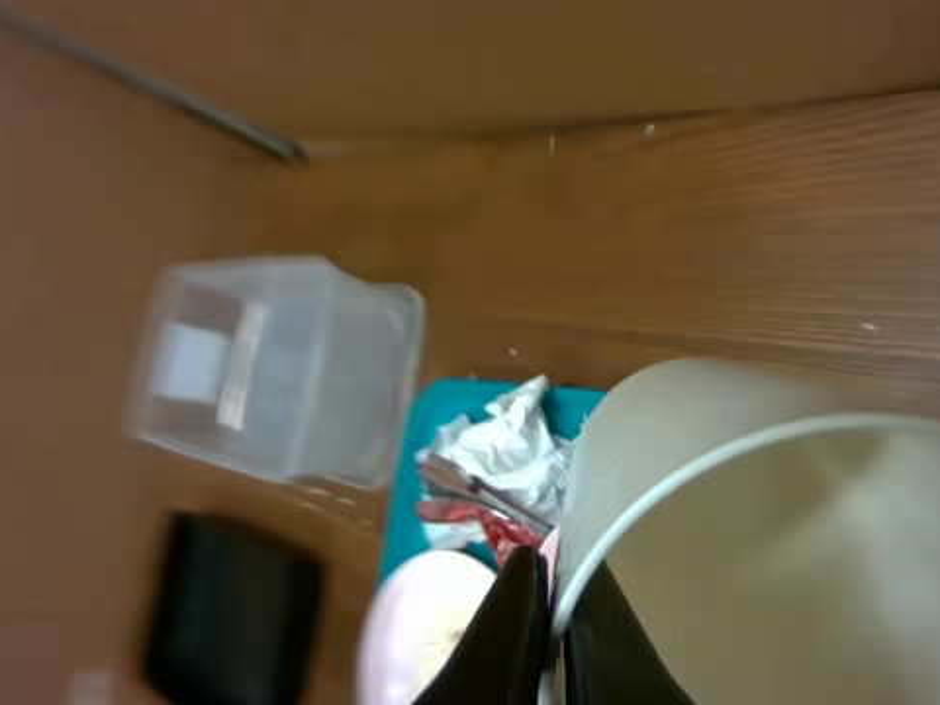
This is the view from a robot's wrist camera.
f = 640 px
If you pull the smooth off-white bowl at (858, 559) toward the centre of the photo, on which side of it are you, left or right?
left
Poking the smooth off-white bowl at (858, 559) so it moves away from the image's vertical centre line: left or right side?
left
